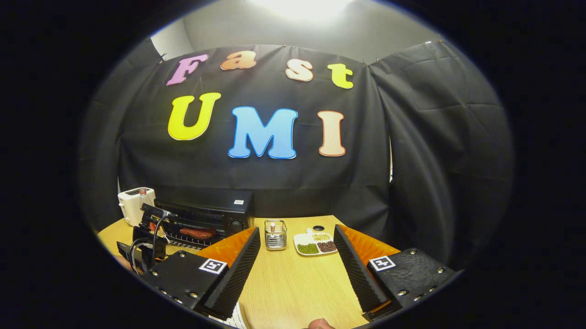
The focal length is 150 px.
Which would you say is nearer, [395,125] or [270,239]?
[270,239]

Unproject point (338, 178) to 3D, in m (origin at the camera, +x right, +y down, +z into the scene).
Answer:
(0.232, 0.071, 0.762)

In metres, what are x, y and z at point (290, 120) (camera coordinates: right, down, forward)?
(-0.021, -0.270, 0.721)

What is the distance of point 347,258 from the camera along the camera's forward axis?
0.093 meters

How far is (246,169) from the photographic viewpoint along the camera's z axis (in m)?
0.684

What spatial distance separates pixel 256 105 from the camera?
0.686 meters

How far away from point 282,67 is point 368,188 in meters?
0.985

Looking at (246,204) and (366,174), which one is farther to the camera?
(366,174)

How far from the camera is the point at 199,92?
61.3 cm

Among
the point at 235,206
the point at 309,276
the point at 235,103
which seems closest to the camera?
the point at 309,276

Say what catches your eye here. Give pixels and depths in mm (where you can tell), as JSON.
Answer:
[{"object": "white dish", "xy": [315, 244], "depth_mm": 446}, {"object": "small wire basket", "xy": [275, 235]}]

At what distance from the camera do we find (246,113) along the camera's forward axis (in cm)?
67.6

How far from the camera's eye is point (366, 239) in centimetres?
10.4

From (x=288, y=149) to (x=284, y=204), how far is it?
0.313 metres

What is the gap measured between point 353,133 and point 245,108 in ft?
2.023

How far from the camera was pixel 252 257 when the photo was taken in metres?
0.106

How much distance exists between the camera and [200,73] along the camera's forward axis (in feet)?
1.982

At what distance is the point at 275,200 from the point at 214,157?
0.392 meters
